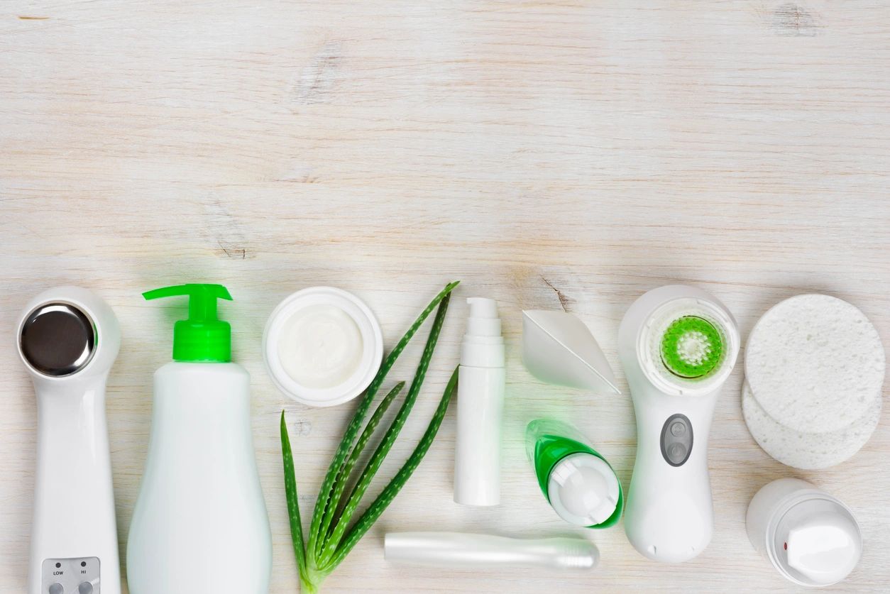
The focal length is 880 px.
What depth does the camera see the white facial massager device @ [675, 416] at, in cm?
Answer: 50.5 cm.
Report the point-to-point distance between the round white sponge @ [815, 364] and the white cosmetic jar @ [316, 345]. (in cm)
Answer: 29.7 cm.
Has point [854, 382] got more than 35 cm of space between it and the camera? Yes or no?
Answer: Yes.
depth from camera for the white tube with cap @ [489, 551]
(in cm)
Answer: 53.1 cm.
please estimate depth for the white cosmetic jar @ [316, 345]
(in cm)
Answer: 51.5 cm.
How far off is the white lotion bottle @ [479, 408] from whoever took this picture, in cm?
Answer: 51.3 cm.
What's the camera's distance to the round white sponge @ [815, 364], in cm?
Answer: 52.6 cm.
